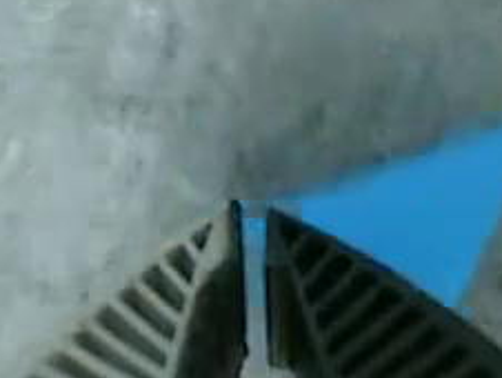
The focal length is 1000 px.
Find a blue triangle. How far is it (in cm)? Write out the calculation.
Location: (425, 210)
Edges: (406, 158), (459, 302)
Size in pixels = √((459 − 406)² + (302 − 158)²) = 153 px
True size ≈ 2.1 cm
Depth = focal length × true size / size in pixels = 1000 × 2.1 / 153 = 13.7 cm
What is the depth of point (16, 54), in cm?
13.2
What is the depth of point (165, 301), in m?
0.11
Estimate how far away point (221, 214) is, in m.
0.12
